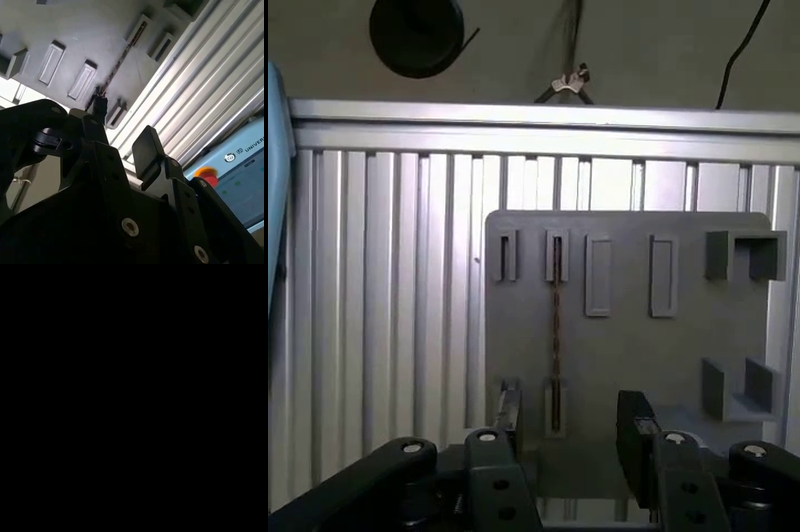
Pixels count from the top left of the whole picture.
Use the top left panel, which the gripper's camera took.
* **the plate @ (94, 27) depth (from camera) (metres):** 0.265
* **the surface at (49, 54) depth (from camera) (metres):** 0.268
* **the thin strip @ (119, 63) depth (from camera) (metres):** 0.290
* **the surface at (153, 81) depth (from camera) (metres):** 0.316
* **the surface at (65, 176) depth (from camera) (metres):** 0.100
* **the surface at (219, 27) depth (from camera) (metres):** 0.288
